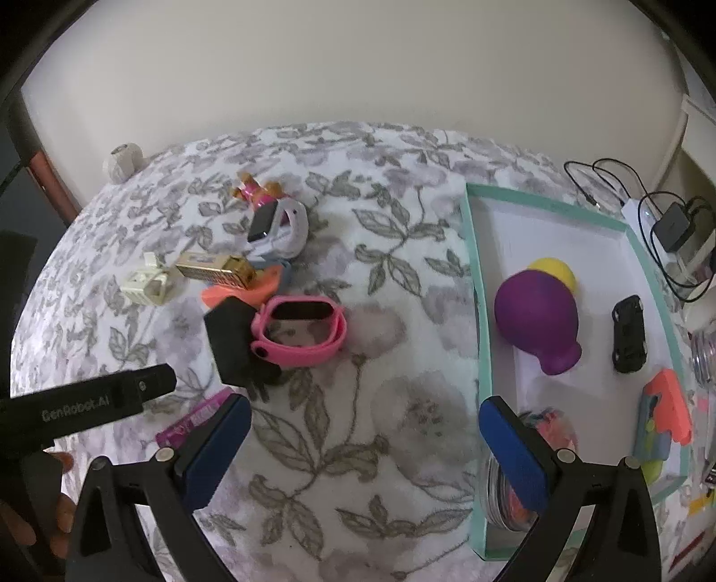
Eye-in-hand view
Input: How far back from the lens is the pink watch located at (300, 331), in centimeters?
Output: Close to 19.4 centimeters.
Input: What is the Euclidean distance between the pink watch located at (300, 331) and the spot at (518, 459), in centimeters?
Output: My estimate is 16.0 centimeters.
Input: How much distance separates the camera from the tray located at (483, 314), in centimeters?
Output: 16.0 centimeters.
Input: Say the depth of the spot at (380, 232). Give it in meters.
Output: I'd estimate 0.236 meters.
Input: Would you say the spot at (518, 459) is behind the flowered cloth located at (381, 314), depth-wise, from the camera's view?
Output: no
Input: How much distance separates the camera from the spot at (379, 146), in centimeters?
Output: Roughly 31.6 centimeters.
